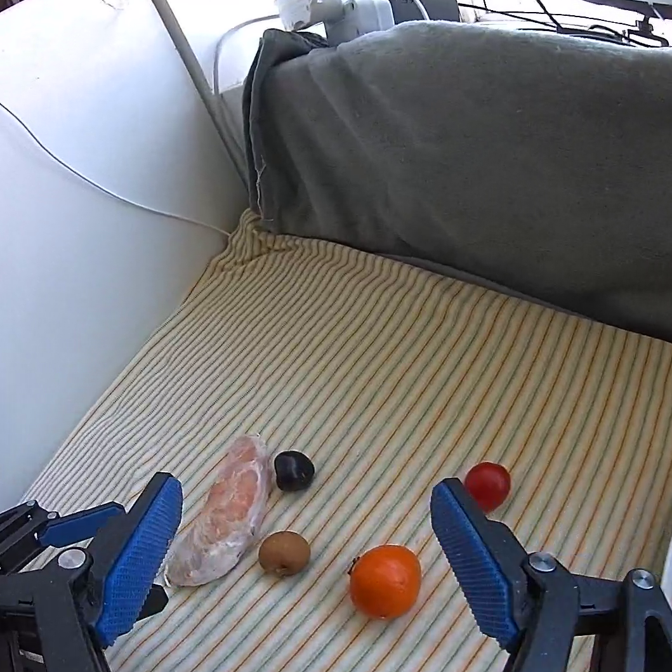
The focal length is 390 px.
Turning the picture 90 degrees clockwise into portrait, which half would hold the grey cushion located at (554, 155), the top or bottom?
bottom
A mislabeled point sits on the red cherry tomato located at (488, 485) although it was supposed to mark the dark grape located at (293, 471). Is the mistake an offset to the left or right?
right
Starting at the dark grape located at (293, 471) in the picture, which horizontal direction leads toward the red cherry tomato located at (488, 485), left or right?
right
Which way should the camera pan to bring the grey cushion located at (554, 155) to the centre of the view, right or left?
right
